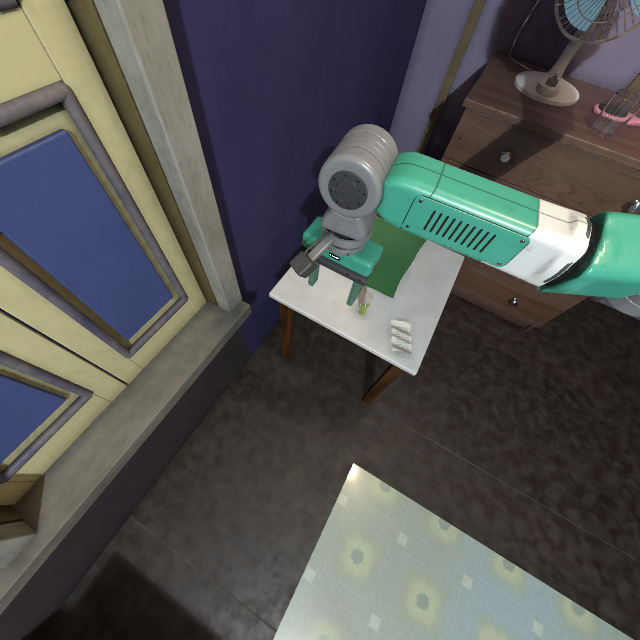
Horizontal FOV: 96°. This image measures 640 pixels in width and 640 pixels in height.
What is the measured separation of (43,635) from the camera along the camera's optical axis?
0.823 meters

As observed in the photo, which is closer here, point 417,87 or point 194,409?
point 194,409

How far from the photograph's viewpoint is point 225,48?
45.4 cm

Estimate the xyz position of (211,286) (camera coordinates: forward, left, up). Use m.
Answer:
(0.730, 0.275, 0.085)

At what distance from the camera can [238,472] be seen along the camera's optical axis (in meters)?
1.062

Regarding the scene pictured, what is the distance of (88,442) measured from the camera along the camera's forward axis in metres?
0.630

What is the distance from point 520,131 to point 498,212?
35.55 inches

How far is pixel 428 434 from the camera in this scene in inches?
46.82

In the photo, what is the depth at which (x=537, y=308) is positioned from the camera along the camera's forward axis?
4.361ft

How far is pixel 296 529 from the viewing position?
0.995 meters

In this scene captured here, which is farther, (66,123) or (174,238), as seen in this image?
(174,238)

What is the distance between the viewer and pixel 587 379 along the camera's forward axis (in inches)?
54.32

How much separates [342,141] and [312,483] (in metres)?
1.101

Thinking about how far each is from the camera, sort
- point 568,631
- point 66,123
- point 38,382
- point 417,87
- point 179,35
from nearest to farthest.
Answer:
1. point 66,123
2. point 179,35
3. point 38,382
4. point 568,631
5. point 417,87

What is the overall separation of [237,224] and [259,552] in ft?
3.400

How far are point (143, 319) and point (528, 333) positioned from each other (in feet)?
5.526

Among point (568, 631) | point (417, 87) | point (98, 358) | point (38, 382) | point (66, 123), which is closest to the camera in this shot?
point (66, 123)

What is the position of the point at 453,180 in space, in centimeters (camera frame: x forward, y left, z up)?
(28.7, -13.3, 13.9)

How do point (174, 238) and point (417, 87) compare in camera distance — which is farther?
point (417, 87)

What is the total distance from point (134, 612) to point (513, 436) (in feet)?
4.816

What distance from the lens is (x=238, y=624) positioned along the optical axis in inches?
34.25

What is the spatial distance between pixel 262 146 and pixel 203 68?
0.714 ft

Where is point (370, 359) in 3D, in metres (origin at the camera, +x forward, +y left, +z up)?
(1.328, -0.233, -0.182)
